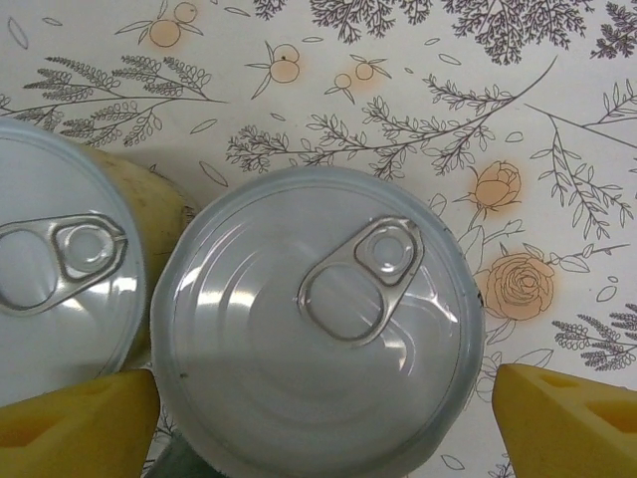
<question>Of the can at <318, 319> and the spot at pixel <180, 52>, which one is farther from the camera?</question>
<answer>the spot at pixel <180, 52></answer>
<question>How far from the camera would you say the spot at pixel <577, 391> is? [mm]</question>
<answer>~74 mm</answer>
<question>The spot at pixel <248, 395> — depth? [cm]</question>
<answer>~8.8 cm</answer>
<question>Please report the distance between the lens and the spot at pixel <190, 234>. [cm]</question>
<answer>~8.8 cm</answer>
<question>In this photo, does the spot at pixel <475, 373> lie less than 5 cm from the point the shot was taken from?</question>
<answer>no</answer>
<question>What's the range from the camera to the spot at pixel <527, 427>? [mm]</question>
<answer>~80 mm</answer>
